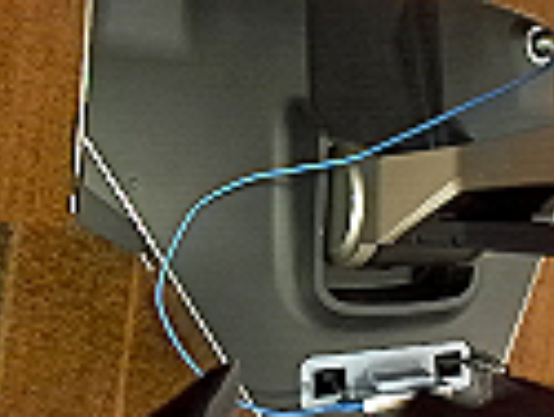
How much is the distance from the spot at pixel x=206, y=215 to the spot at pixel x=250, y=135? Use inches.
approximately 3.7 inches
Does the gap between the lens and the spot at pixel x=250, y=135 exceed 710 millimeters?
no
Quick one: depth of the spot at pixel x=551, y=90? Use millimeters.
approximately 567 millimeters
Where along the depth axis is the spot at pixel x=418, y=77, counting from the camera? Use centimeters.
approximately 52.1 centimeters
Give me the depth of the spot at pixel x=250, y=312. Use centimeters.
approximately 38.5 centimeters
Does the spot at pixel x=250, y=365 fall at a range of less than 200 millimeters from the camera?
no
